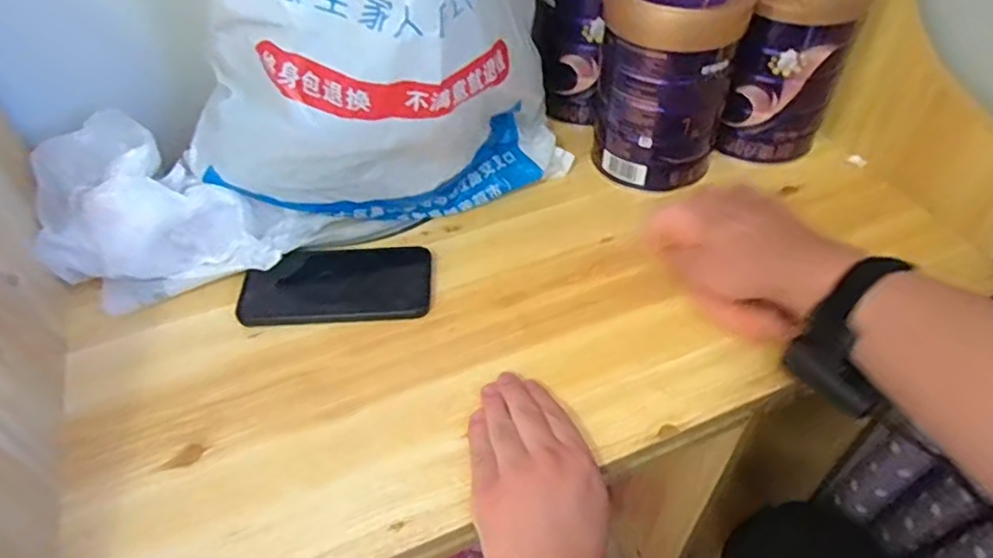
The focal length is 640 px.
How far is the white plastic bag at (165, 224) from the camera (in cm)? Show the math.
Edges: (39, 143), (226, 275)
Real size ~ 20.4 cm
Size in the image = sqrt((226 - 39)**2 + (275 - 143)**2) = 229 px
Distance = focal length * real size / size in the image = 640 * 20.4 / 229 = 57.0 cm
